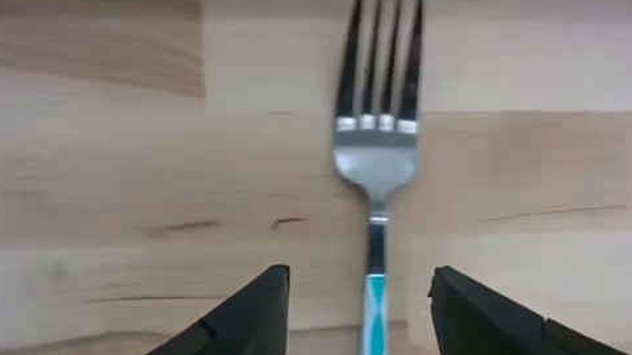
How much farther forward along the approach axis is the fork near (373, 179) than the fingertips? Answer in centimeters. 4.9
